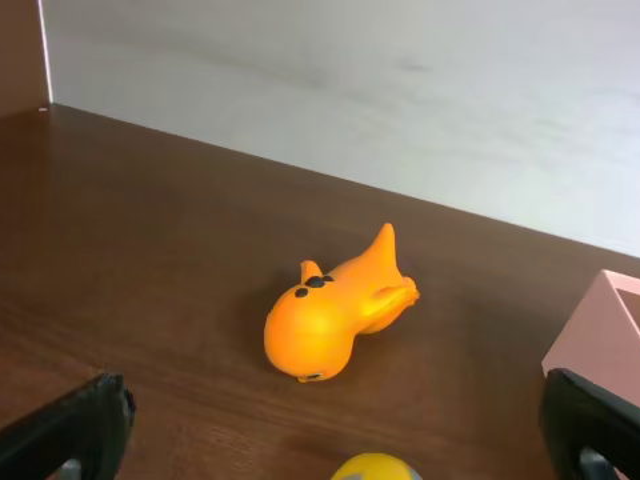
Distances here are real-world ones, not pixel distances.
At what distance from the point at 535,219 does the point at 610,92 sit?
0.596 feet

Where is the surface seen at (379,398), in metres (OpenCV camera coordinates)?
(0.043, 0.113, 0.308)

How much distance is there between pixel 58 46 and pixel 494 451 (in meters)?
0.751

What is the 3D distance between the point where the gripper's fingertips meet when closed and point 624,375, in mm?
244

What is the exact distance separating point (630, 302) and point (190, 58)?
589 millimetres

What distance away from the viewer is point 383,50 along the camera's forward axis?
0.545 m

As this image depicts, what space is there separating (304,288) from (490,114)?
1.307 ft

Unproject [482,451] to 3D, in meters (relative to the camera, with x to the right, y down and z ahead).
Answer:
(0.109, 0.142, 0.284)

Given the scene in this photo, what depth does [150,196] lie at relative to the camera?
0.492 m

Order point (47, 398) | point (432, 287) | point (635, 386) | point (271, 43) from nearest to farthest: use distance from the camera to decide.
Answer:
point (635, 386), point (47, 398), point (432, 287), point (271, 43)

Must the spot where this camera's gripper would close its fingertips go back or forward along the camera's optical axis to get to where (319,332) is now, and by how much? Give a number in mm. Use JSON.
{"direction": "forward", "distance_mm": 184}

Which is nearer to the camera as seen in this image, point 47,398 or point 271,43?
point 47,398

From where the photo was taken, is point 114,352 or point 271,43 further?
point 271,43

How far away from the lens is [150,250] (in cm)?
41.0

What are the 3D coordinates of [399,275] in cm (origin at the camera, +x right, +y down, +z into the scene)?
(6.4, 2.8, 34.8)

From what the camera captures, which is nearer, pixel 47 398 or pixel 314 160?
pixel 47 398

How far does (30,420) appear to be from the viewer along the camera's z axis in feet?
0.236

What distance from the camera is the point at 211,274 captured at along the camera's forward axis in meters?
0.395

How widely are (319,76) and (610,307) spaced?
0.442m

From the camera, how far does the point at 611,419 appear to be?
7.0 cm

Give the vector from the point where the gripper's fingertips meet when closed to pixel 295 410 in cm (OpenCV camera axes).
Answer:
(-2.0, 7.9, 19.3)

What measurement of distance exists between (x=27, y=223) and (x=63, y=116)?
1.005ft

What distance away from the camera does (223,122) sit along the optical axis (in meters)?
0.639

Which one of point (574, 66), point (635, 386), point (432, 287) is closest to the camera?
point (635, 386)

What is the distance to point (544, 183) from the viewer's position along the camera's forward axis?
572 mm

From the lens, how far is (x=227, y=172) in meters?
0.582

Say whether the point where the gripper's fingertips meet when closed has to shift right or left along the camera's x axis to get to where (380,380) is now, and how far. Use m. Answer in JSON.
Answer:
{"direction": "right", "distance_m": 0.042}
